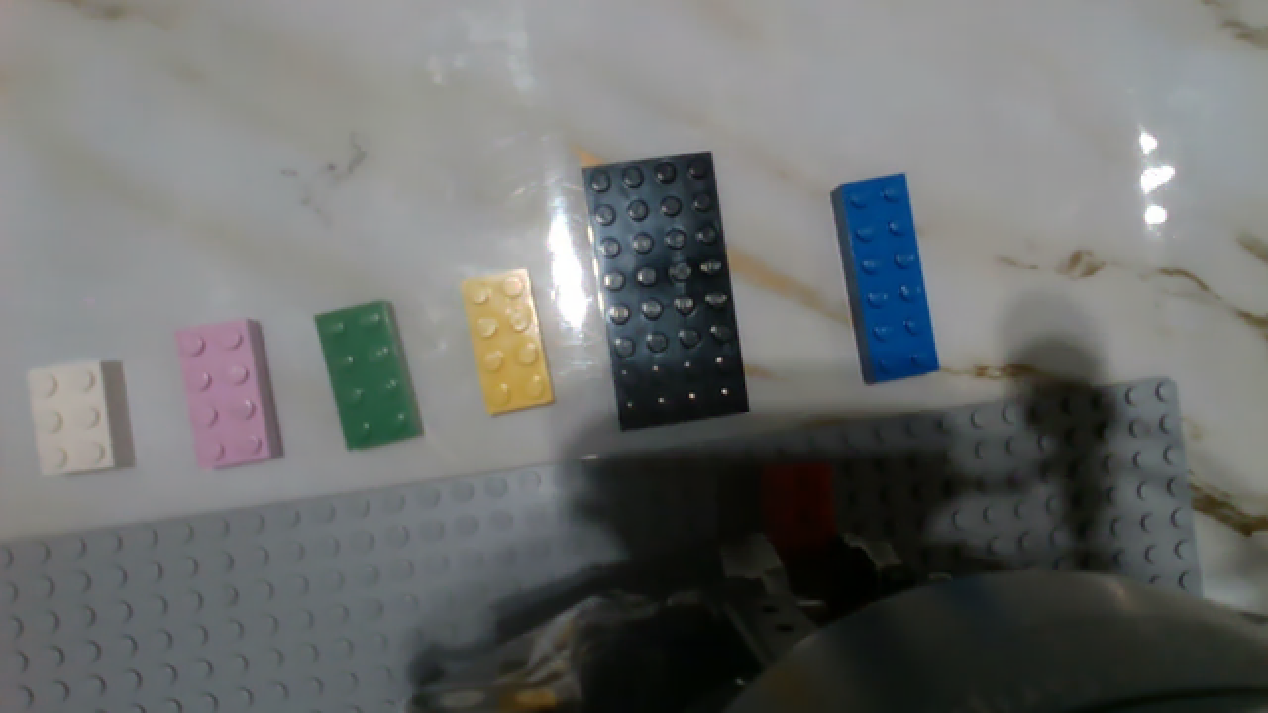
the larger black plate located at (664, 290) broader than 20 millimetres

yep

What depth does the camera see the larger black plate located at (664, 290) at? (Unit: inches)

8.5 inches

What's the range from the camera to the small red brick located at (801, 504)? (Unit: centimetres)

21.3 centimetres

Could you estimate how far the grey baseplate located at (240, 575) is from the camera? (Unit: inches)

8.3 inches

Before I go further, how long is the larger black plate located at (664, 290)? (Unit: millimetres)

64 millimetres

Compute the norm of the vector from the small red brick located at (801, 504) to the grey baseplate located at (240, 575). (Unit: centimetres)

13.3 centimetres

